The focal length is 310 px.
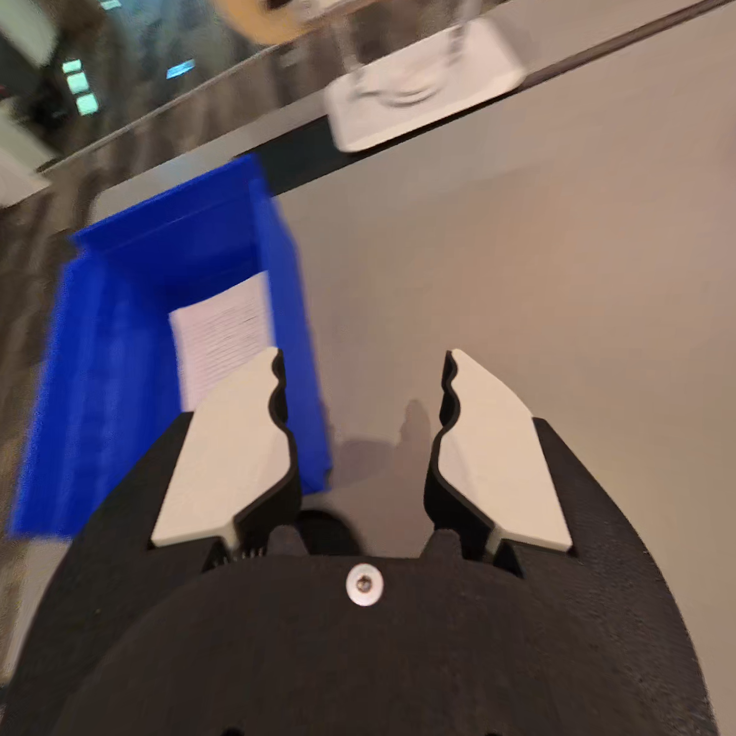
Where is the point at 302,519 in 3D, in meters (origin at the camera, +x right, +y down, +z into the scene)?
(-0.052, 0.121, 0.245)

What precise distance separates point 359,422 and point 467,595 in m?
0.23

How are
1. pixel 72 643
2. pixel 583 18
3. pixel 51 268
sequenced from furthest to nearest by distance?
1. pixel 51 268
2. pixel 583 18
3. pixel 72 643

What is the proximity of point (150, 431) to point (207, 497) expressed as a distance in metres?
0.32

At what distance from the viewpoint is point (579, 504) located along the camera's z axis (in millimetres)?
67

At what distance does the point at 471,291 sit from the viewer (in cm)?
29.0

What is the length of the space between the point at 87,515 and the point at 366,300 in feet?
0.98

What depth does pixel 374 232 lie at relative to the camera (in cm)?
34.3

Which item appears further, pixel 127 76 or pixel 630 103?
pixel 127 76

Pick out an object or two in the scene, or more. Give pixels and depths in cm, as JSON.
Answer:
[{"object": "notepad", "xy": [223, 330], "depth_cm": 34.8}, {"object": "bin", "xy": [119, 358], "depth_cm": 31.4}, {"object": "white tray", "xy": [428, 103], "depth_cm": 38.4}]

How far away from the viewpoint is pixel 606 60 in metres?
0.34

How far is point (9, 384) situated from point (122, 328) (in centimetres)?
208.3

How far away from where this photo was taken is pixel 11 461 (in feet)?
4.68

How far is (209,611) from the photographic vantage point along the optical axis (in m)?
0.05

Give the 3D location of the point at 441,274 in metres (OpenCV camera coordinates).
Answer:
(0.072, -0.092, 0.305)

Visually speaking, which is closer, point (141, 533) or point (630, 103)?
point (141, 533)

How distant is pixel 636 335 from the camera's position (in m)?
0.24

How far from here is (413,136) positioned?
380 millimetres
